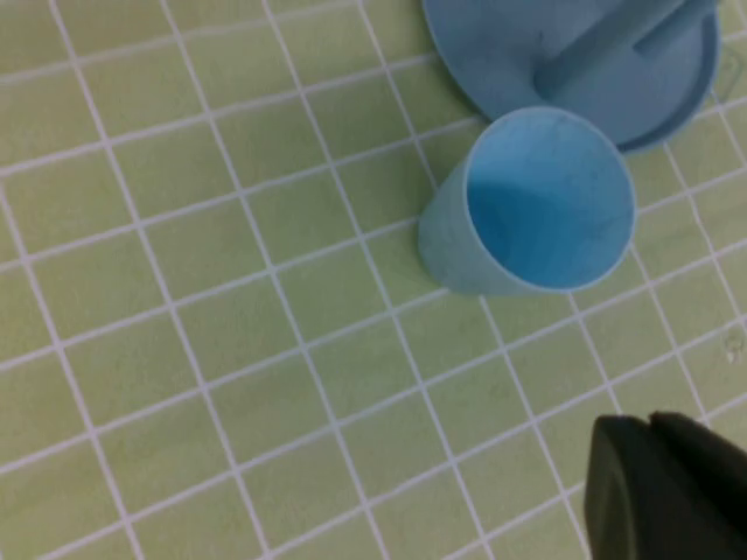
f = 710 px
Confirm or deny: the cup near <530, 203> is wider than 7 cm.
A: Yes
B: No
A

